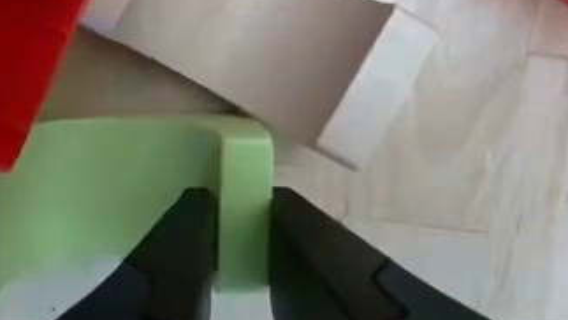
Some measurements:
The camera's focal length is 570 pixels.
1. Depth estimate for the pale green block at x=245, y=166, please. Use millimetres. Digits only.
98
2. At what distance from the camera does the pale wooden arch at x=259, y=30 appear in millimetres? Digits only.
112
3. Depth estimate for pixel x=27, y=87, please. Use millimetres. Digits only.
76
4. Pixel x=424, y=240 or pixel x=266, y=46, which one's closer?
pixel x=266, y=46
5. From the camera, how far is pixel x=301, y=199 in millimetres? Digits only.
101
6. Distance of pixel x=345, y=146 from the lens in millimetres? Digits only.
108
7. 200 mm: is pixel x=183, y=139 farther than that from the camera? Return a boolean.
false
